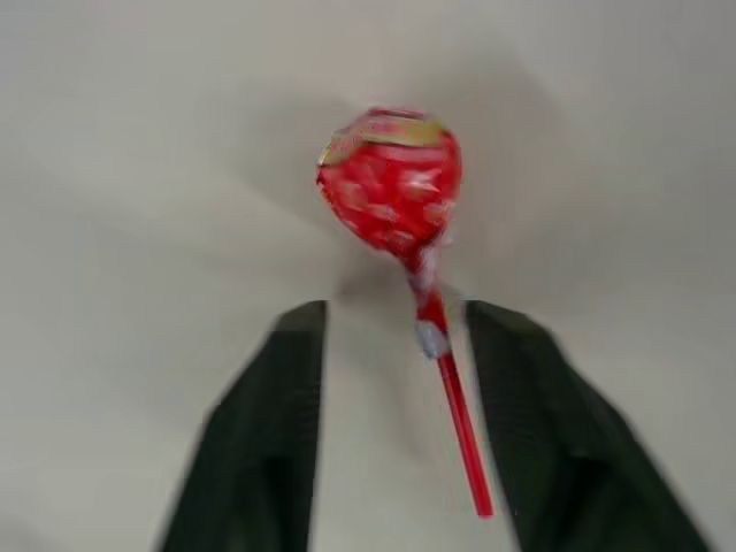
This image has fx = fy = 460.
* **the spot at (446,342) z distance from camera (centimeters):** 9.9
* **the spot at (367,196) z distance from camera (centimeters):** 8.1
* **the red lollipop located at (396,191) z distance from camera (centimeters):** 7.9
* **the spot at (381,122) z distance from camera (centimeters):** 8.2
